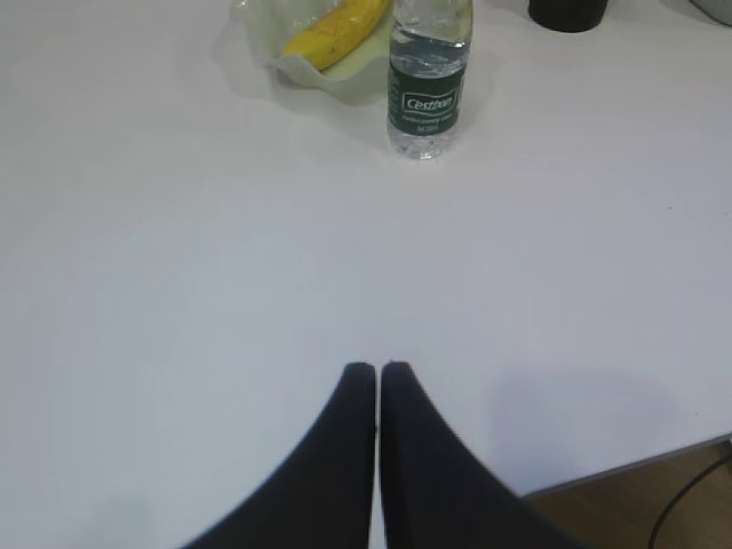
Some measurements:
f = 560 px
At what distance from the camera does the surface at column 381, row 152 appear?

19.3 inches

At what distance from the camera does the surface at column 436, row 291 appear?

15.9 inches

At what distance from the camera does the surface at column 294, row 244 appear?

17.0 inches

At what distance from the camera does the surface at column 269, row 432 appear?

13.6 inches

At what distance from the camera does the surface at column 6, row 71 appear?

22.0 inches

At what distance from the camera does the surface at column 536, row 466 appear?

13.1 inches

